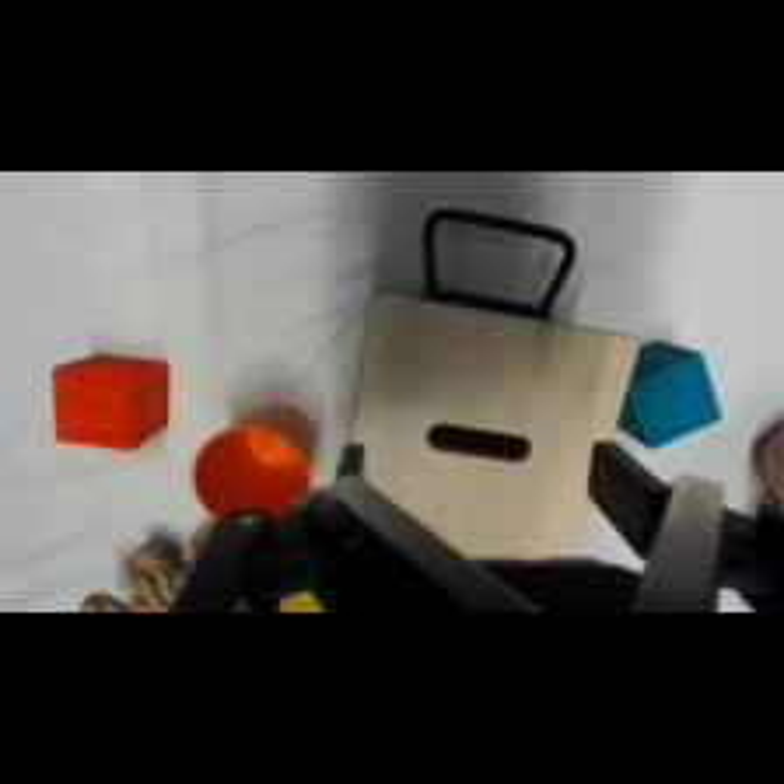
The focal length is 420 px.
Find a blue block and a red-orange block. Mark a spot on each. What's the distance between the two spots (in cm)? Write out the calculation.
Blue block: at (670, 397), depth ≈ 30.6 cm
Red-orange block: at (103, 400), depth ≈ 29.8 cm
Gap across the image ≈ 40.5 cm
Depth gap = 30.6 - 29.8 = 0.8 cm
Total distance = √(gap across the image² + depth gap²) = √(40.5² + 0.8²) = 40.5 cm
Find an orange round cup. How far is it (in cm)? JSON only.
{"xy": [264, 460], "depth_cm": 35.3}
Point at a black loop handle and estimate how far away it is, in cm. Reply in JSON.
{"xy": [435, 218], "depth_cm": 27.7}
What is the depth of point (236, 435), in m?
0.327
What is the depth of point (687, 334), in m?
0.346
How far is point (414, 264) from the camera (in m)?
0.326
